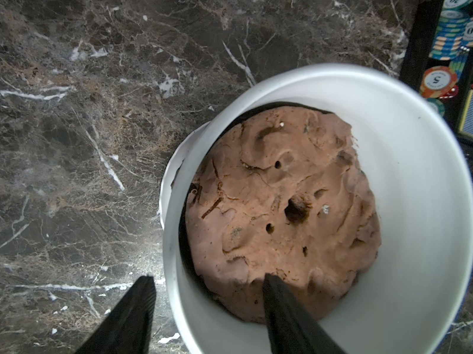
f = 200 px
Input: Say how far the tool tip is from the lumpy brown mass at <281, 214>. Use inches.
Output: 3in
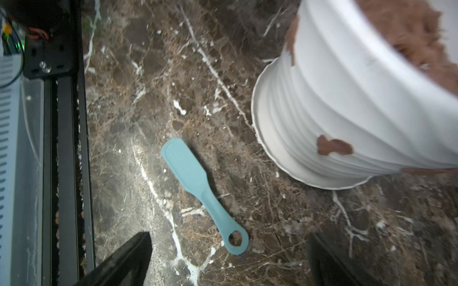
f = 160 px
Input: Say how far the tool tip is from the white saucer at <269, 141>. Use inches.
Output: 6in
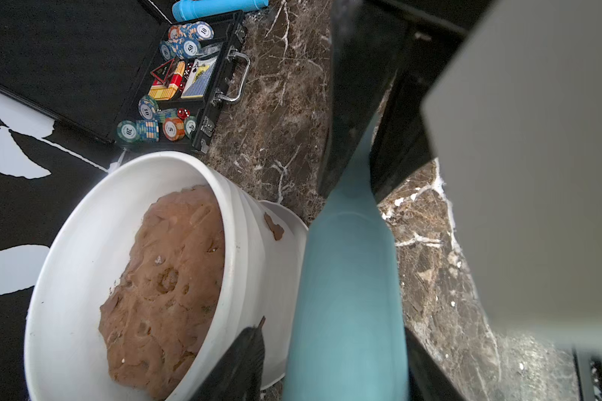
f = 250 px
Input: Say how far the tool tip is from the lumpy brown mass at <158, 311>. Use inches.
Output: 8in
